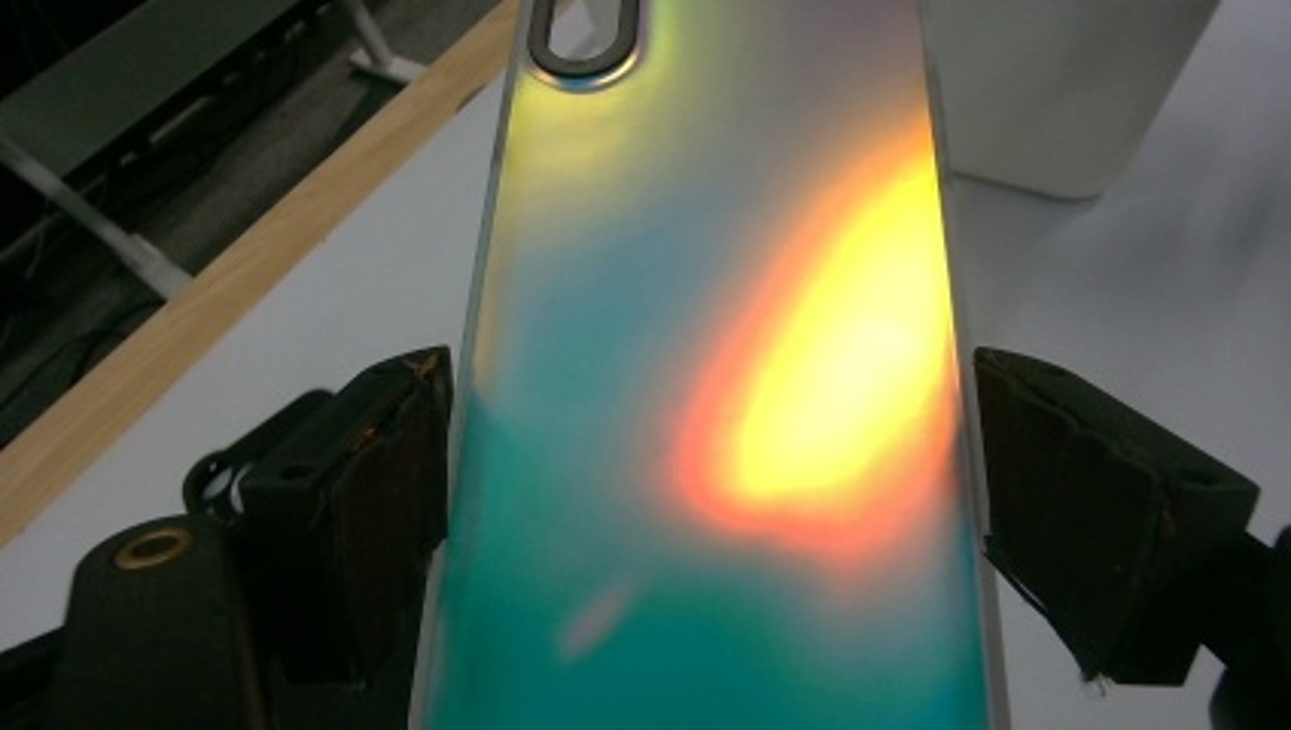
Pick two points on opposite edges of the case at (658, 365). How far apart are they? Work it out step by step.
True span ≈ 6.6 cm
Opposite edges: (461, 365), (957, 365)
Span in the image = 957 − 461 = 496 px
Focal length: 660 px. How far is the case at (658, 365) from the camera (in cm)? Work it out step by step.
Depth = focal length × true span ÷ span in the image = 660 × 6.6 ÷ 496 = 8.8 cm
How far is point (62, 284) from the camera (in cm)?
155.4
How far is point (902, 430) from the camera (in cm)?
8.4
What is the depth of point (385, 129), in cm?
46.4
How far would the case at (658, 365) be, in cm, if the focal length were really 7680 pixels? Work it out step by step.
Depth = focal length × true span ÷ span in the image = 7680 × 6.6 ÷ 496 = 102.2 cm
